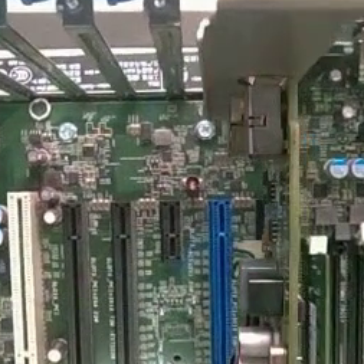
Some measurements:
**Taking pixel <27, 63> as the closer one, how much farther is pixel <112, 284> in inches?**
2.4

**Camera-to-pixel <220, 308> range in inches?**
9.2

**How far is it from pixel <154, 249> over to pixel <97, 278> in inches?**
1.1

